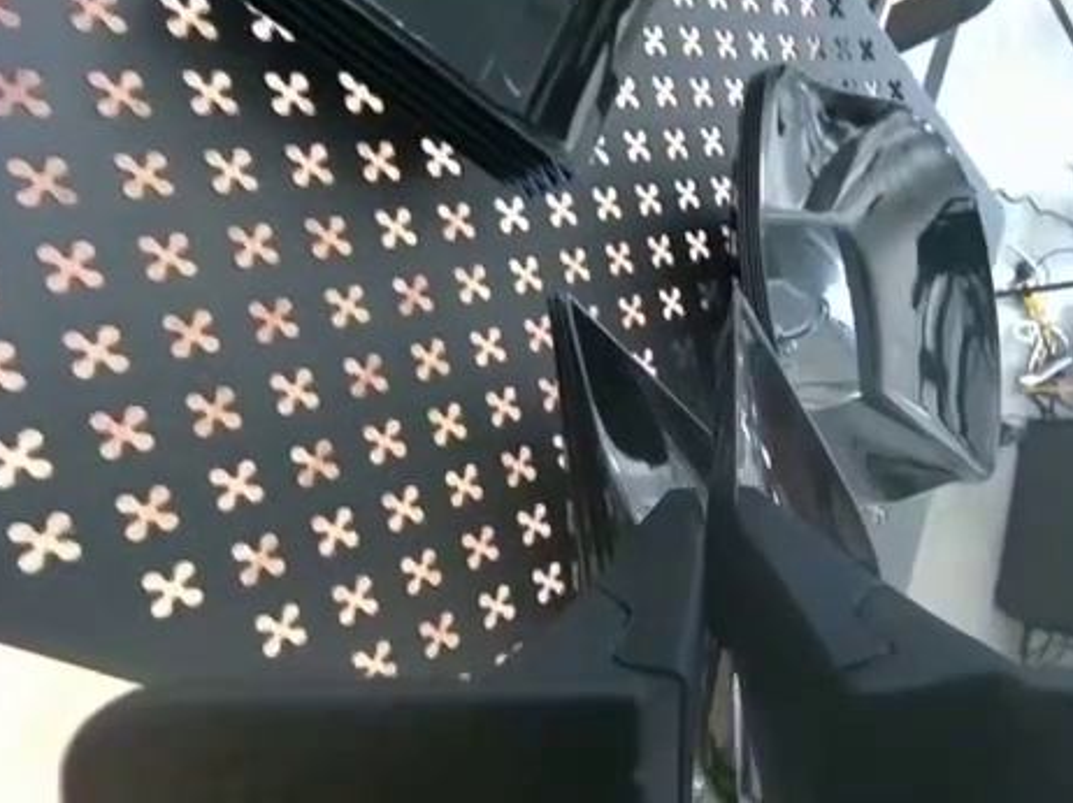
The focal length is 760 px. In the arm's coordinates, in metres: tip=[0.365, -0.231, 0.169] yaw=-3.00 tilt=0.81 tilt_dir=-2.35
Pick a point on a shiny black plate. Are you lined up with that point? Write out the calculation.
Shiny black plate: at (874, 281)
Going straight down, the gripper lands at: (553, 505)
Offset right in the image ≈ 0.065 m
Offset up in the image ≈ 0.048 m
Image right, in the arm's axes = (cos(yaw), sin(yaw)) = (cos(-3.00), sin(-3.00)) = (-0.990, -0.141)
Image up, in the arm's axes = (-sin(yaw), cos(yaw)) = (0.141, -0.990)
Move = offset right × image right + offset up × image up = 0.065 × (-0.990, -0.141) + 0.048 × (0.141, -0.990) = (-0.058, -0.057) m
Goal = tip + move = (0.365, -0.231) + (-0.058, -0.057) = (0.307, -0.288) m
Length of the move = √((-0.058)² + (-0.057)²) = 0.081 m
Lined up (within 0.02 m)? 0.081 ≥ 0.02, so no
